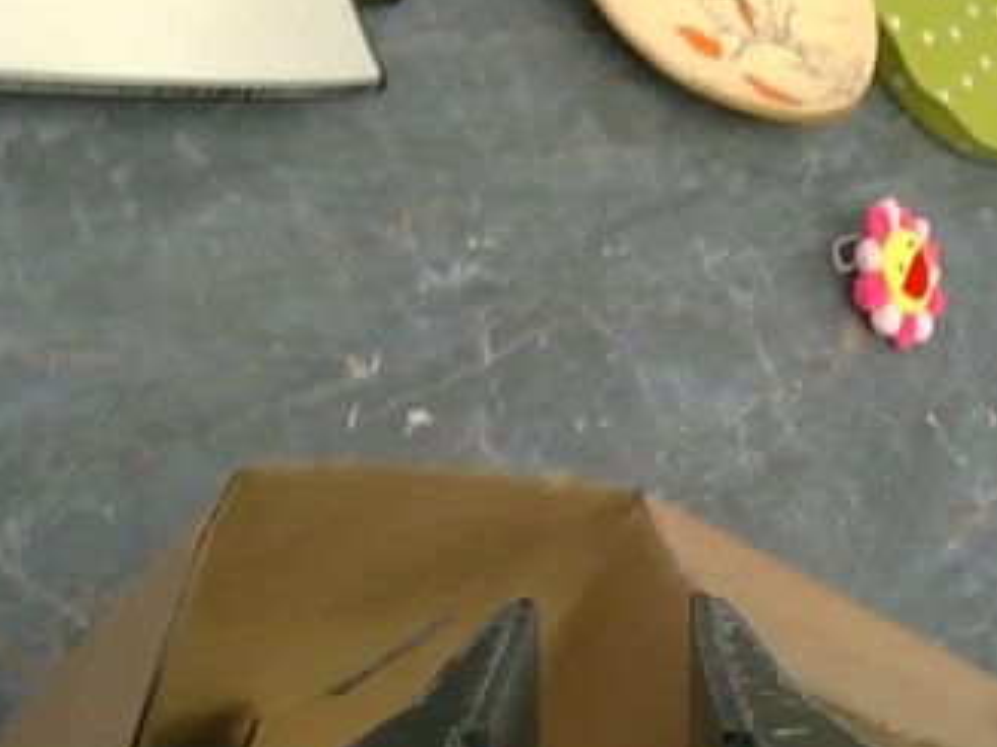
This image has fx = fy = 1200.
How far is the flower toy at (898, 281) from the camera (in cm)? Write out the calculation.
Physical size ~ 6.4 cm
Endpoints: (868, 214), (925, 339)
Size in the image = sqrt((925 - 868)**2 + (339 - 214)**2) = 137 px
Depth = focal length * physical size / size in the image = 1200 * 6.4 / 137 = 56.1 cm
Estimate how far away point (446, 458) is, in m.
0.389
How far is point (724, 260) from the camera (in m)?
0.500
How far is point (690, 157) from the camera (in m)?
0.508
